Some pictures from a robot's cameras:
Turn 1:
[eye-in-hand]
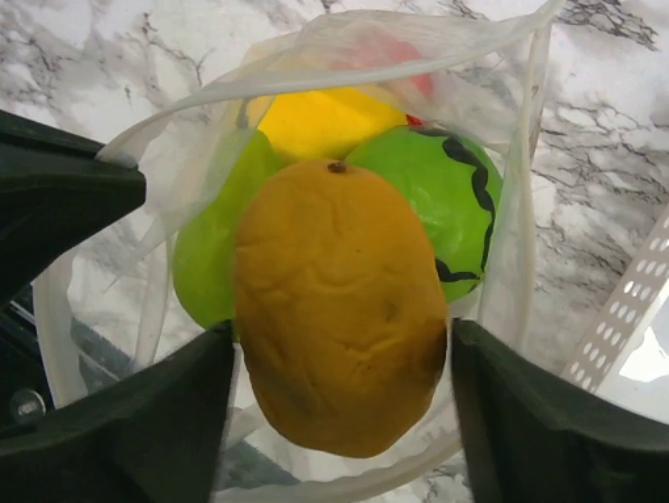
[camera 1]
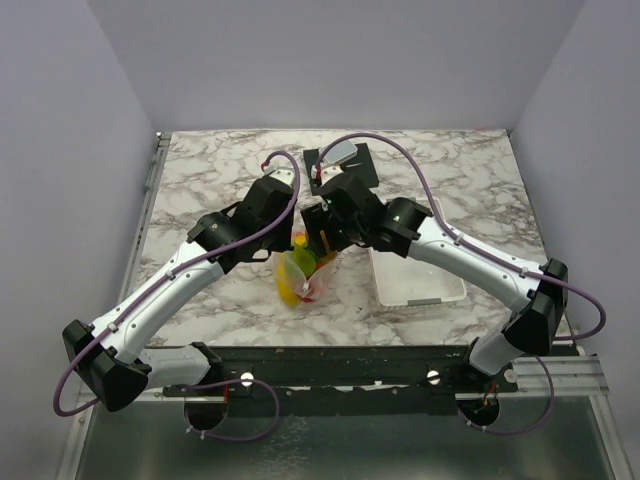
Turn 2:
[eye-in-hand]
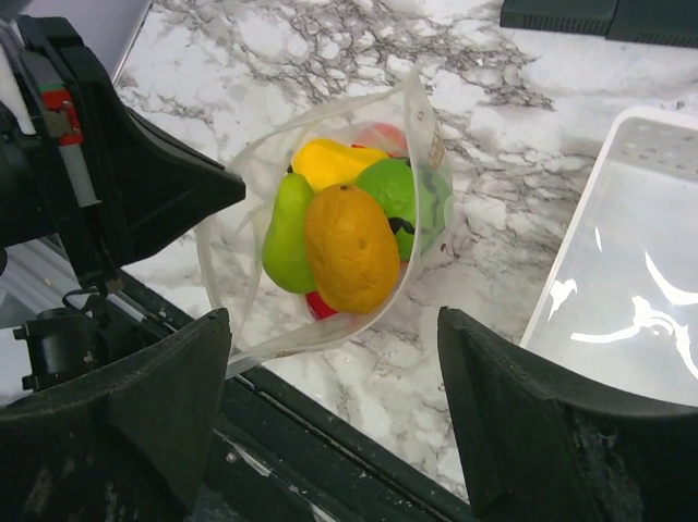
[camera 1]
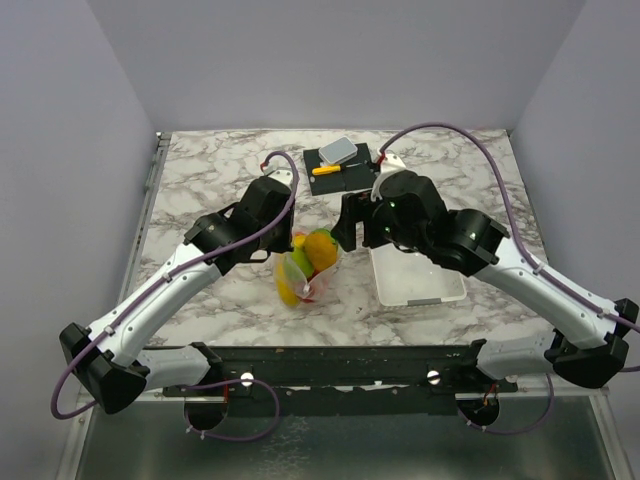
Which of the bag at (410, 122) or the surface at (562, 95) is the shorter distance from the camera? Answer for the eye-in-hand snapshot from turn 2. The bag at (410, 122).
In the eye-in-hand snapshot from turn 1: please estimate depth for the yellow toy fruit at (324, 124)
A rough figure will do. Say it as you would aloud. Twenty-four centimetres.
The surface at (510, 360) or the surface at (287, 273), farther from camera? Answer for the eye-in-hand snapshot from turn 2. The surface at (287, 273).
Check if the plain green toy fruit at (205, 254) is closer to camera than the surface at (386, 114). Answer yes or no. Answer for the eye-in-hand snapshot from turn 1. Yes.
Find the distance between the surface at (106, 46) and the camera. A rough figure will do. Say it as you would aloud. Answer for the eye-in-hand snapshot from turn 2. Sixty-two centimetres.
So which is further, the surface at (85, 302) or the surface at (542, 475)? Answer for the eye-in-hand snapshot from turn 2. The surface at (85, 302).
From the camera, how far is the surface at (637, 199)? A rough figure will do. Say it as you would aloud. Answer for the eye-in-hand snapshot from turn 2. Thirty-eight centimetres.
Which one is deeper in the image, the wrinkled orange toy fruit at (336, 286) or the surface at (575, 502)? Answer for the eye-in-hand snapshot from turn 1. The wrinkled orange toy fruit at (336, 286).
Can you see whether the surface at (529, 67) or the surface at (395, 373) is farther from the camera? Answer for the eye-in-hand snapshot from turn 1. The surface at (529, 67).
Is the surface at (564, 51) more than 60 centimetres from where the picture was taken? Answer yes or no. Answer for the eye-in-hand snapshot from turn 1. No.
